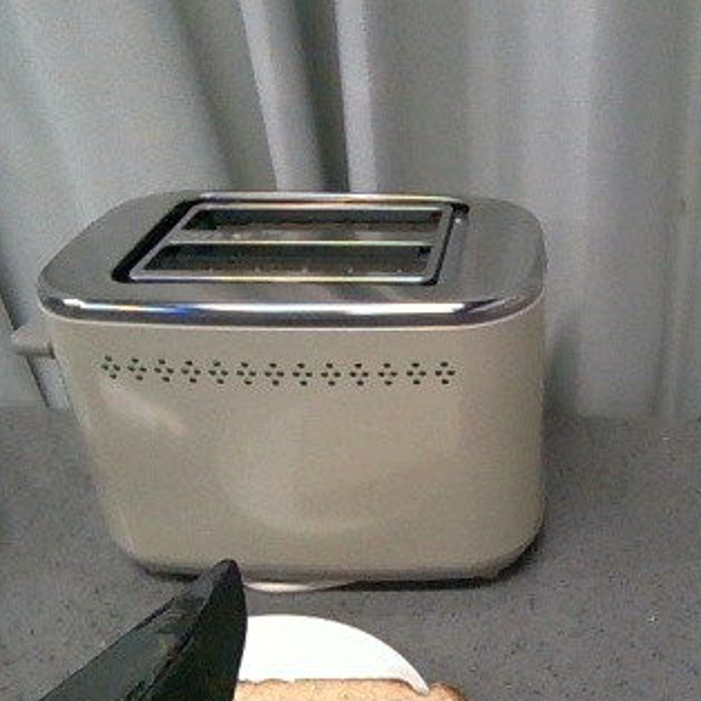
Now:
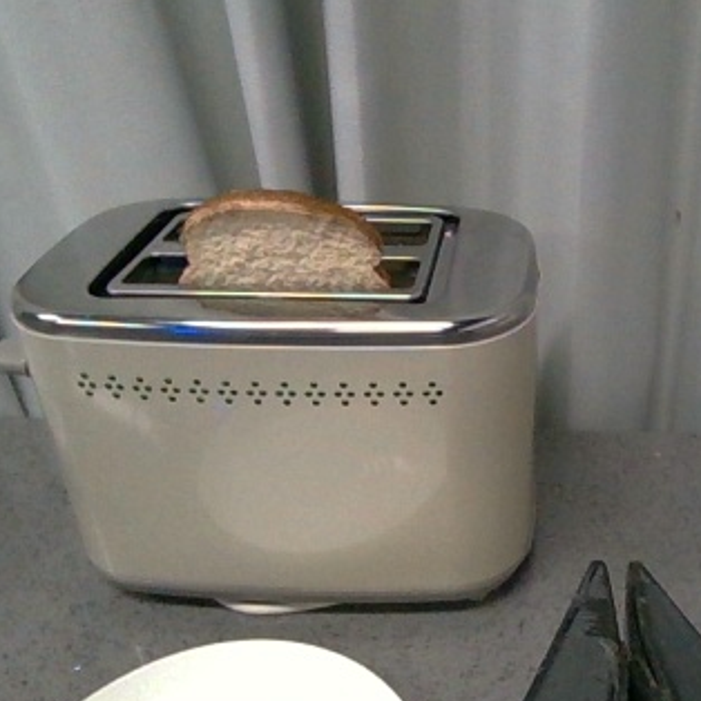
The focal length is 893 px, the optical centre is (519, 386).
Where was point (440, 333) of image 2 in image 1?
[452, 314]
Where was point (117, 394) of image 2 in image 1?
[139, 376]
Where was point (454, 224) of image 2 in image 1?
[463, 211]
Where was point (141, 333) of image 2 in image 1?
[163, 317]
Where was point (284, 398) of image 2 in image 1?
[301, 378]
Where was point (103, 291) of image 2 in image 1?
[126, 277]
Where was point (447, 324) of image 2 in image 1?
[458, 305]
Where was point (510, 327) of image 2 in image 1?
[519, 307]
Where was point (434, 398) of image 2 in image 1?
[446, 377]
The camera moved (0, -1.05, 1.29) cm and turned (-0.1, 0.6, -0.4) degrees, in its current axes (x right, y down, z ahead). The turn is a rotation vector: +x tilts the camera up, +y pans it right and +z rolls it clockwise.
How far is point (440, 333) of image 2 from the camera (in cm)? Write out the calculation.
In image 1: (452, 314)
Lens distortion: small
With the camera's turn undone = (452, 314) rotated by (0.1, -0.6, 0.4) degrees = (443, 312)
Disparity in y = 312 − 333 = -21 px
Pixels from centre = 312 − 386 = -74 px
Depth = (focal length × move down − pixels from centre × move ahead) ÷ disparity = (893 × (-1.05) − (-74) × 1.29) ÷ (-21) = (-937.65 − (-95.46)) ÷ (-21) = -842.19 ÷ (-21) = 40.1 cm
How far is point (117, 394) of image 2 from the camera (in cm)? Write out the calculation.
In image 1: (139, 376)
Lens distortion: small
With the camera's turn undone = (139, 376) rotated by (0.1, -0.6, 0.4) degrees = (128, 372)
Disparity in y = 372 − 394 = -22 px
Pixels from centre = 372 − 386 = -14 px
Depth = (focal length × move down − pixels from centre × move ahead) ÷ disparity = (893 × (-1.05) − (-14) × 1.29) ÷ (-22) = (-937.65 − (-18.06)) ÷ (-22) = -919.59 ÷ (-22) = 41.8 cm
